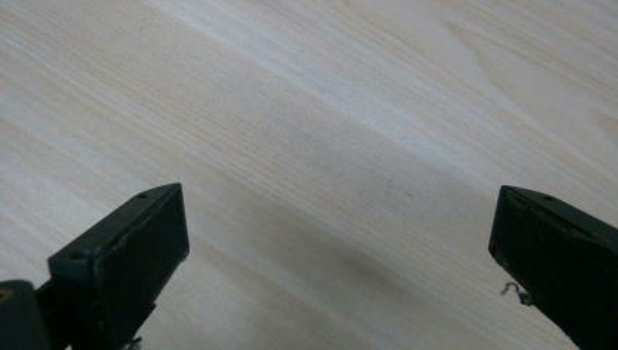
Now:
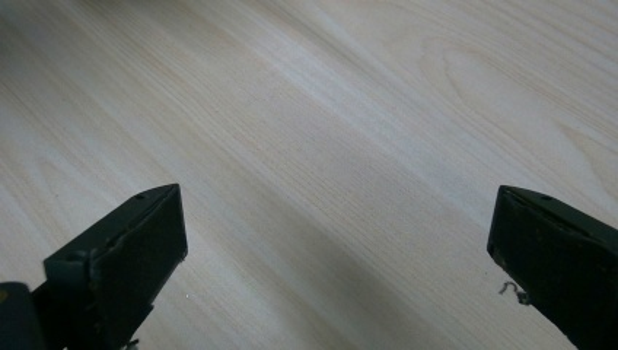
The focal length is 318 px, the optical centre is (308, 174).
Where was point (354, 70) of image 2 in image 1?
out of view
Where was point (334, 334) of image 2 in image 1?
[244, 270]
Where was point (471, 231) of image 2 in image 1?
[372, 141]
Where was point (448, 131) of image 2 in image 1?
[338, 44]
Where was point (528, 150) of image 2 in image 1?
[419, 53]
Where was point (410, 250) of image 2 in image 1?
[312, 171]
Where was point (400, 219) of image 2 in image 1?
[298, 141]
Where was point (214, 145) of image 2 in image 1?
[79, 93]
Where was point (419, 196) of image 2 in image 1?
[315, 114]
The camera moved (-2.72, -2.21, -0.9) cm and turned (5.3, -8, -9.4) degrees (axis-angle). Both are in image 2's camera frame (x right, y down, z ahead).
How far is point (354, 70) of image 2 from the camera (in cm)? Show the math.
Match in image 1: out of view, so can't triangulate
Estimated depth ~ 17.6 cm
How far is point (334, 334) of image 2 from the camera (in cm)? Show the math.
Match in image 1: (244, 270)
Lens distortion: small
With the camera's turn undone = (244, 270) rotated by (-5.3, 8, 9.4) degrees = (271, 292)
Disparity in x = 271 - 334 = -63 px
Pixels from centre = 271 - 308 = -37 px
Depth = (focal length * move right - pixels from centre * move ahead) / disparity = (318 * (-2.72) - (-37) * (-0.9)) / (-63) = (-864.96 - 33.3) / (-63) = -898.26 / (-63) = 14.3 cm
